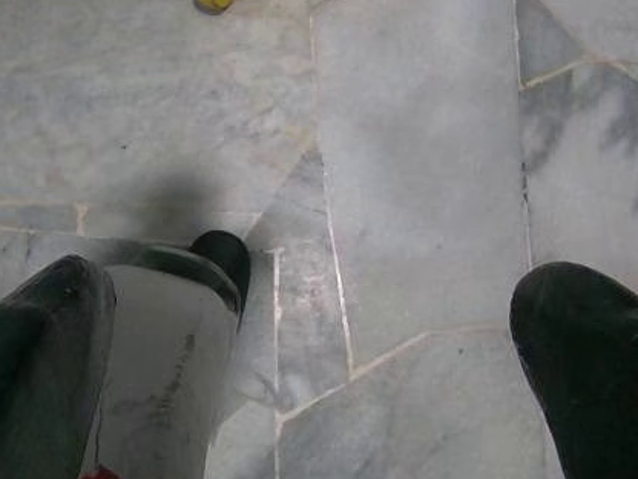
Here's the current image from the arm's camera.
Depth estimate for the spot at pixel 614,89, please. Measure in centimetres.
67.3 cm.
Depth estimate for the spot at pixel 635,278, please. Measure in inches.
26.7 in.
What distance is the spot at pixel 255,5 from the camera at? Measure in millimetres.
628 mm.
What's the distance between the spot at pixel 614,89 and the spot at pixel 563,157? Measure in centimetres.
8.6 cm.
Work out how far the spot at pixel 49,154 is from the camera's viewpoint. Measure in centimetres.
60.7 cm.
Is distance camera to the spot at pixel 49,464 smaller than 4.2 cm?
No.
